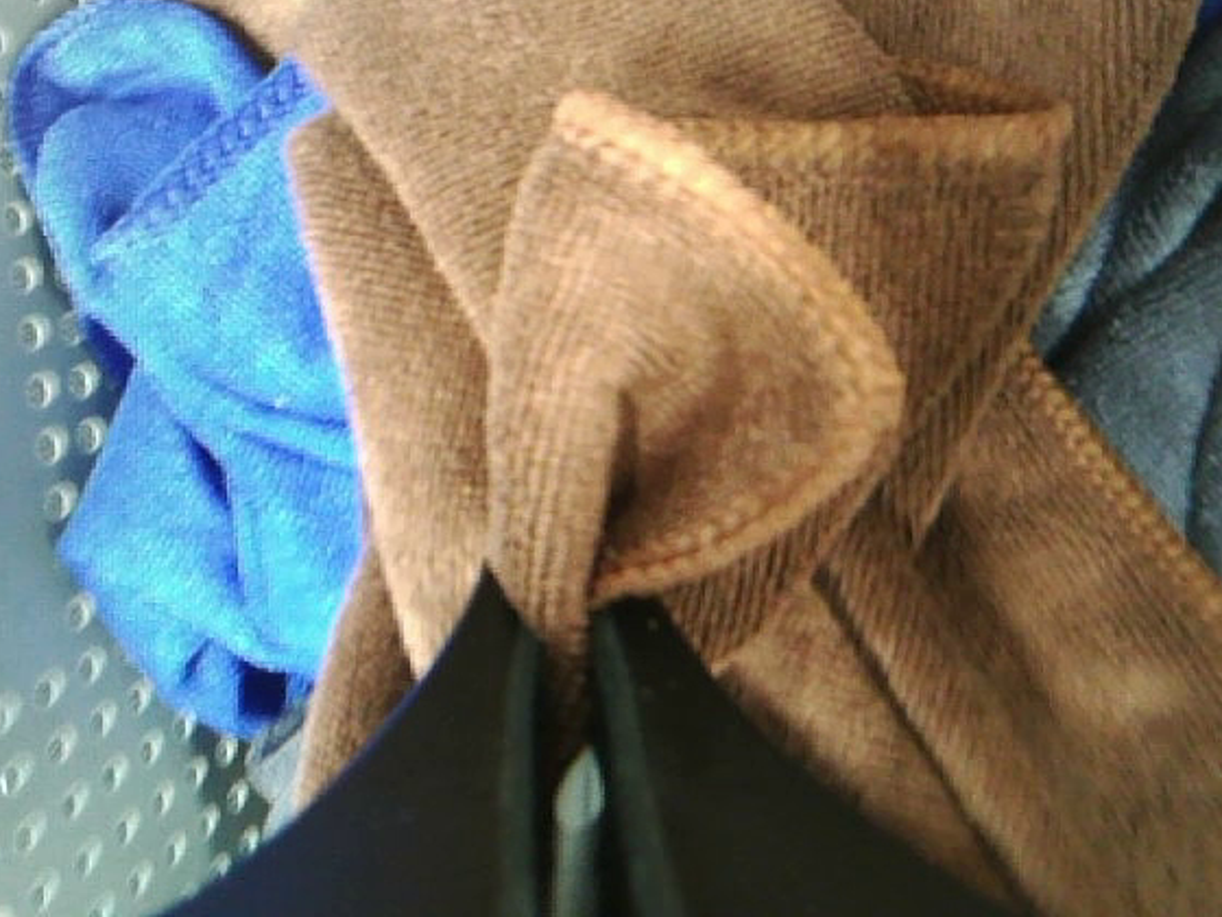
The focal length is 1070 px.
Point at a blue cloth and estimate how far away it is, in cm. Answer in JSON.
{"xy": [188, 418], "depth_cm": 18.4}
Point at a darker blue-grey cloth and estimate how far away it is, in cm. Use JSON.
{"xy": [1170, 350], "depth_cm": 14.9}
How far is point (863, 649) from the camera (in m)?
0.128
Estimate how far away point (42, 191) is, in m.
0.184
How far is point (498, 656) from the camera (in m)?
0.089
